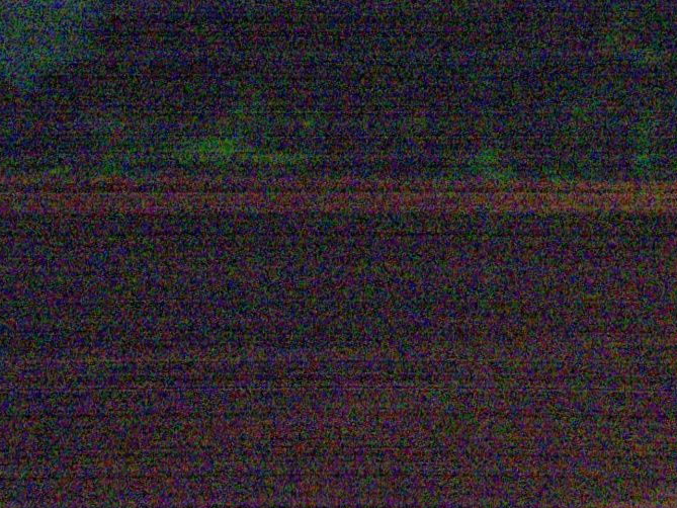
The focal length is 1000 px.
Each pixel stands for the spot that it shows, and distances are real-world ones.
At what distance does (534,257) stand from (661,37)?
26.5m

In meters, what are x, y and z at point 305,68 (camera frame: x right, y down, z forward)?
(-1.18, -6.31, 34.71)

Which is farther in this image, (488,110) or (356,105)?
(356,105)

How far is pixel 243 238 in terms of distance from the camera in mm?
14587

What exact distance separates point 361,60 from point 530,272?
22.9m

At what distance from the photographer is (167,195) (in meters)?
14.6

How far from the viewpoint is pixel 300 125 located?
132ft

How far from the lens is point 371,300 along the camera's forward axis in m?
9.26

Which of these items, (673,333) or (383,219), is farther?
(383,219)

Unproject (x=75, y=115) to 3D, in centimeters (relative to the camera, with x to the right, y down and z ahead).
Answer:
(-994, -502, 3732)

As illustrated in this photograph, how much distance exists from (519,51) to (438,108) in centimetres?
827

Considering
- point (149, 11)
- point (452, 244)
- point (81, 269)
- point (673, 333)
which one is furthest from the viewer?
point (149, 11)

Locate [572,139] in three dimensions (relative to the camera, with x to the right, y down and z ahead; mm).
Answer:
(8767, -4148, 37174)

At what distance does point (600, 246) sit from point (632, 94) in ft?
80.9

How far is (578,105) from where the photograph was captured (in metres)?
35.8

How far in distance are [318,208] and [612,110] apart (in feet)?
82.8

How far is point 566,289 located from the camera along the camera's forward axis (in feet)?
34.0

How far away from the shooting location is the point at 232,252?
42.9ft

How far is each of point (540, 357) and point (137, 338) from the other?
2.87 metres

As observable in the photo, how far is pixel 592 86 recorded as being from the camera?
112 feet

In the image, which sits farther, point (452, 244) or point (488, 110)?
point (488, 110)

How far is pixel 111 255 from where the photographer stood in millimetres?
12466

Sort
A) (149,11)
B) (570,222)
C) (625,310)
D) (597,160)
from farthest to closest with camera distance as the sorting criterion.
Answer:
(597,160), (149,11), (570,222), (625,310)
